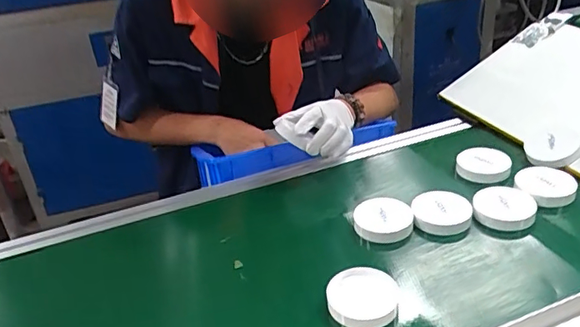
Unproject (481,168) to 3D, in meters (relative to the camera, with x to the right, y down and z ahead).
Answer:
(0.290, 0.007, 0.762)

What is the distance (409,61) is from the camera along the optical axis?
1.379 metres

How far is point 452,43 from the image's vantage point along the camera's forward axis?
1.334 metres

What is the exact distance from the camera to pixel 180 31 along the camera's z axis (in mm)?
913

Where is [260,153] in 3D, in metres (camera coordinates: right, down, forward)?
(-0.049, -0.016, 0.837)

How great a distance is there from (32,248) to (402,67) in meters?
1.033

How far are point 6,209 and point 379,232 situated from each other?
1.171m

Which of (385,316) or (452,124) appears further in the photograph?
(452,124)

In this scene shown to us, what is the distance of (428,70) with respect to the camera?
1.392m

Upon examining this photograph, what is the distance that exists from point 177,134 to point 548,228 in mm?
669

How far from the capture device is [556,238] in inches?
25.69

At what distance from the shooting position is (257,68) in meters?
0.920

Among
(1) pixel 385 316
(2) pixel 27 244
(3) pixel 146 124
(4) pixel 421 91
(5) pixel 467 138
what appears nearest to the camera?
(1) pixel 385 316

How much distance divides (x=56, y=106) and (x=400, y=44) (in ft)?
4.050

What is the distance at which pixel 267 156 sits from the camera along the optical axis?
0.833 m

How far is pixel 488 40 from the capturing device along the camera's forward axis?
56.15 inches

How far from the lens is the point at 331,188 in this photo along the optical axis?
843 millimetres

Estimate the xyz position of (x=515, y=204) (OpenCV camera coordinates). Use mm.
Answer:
(302, 55, 674)

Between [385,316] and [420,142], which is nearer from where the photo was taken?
[385,316]

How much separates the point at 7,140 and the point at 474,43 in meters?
1.653

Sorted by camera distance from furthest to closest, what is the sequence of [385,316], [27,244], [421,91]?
[421,91] > [27,244] > [385,316]

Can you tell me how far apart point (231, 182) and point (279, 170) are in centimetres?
8.3

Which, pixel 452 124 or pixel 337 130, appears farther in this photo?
pixel 452 124
